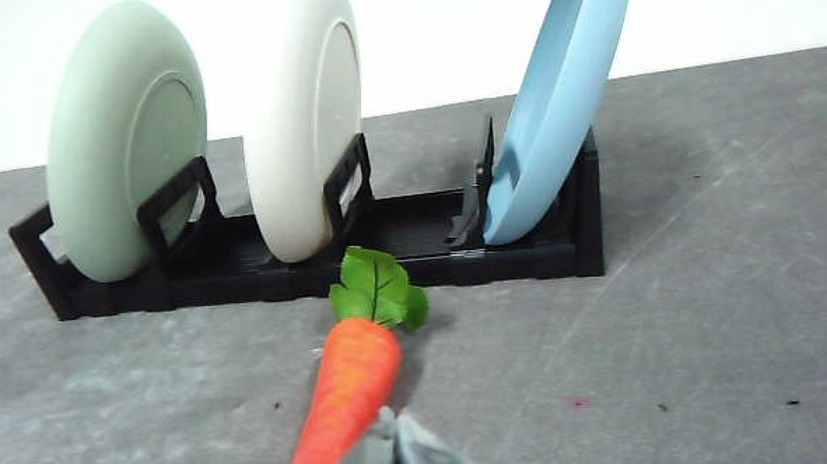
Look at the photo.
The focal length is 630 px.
**Question:** I'd like to know the vertical offset, gripper frame, from my fingers' line to the plate @ <129, 111>. [mm]
**Answer:** 44 millimeters up

**Question:** I need the distance from the fingertips to the carrot @ <372, 299>. [mm]
**Answer:** 211 millimeters

**Question:** How far ahead, along the approach direction, is the plate @ <129, 111> from the gripper fingers? [mm]
**Answer:** 301 millimeters

**Question:** Give the lateral move that would center the gripper on the plate @ <129, 111>. [mm]
**Answer:** 167 millimeters to the left

